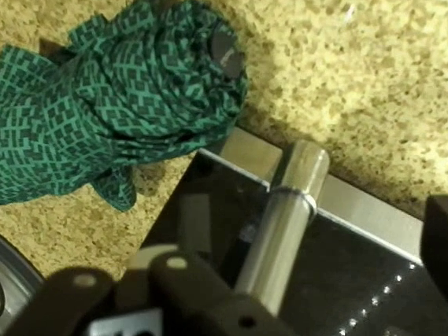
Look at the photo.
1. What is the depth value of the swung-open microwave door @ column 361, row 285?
0.259 m
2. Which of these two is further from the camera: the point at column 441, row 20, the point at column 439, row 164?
the point at column 439, row 164
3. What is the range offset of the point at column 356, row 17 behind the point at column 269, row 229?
0.048 m
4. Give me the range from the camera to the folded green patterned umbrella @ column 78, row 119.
0.259 m
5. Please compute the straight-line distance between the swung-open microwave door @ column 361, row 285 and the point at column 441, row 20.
0.118 m
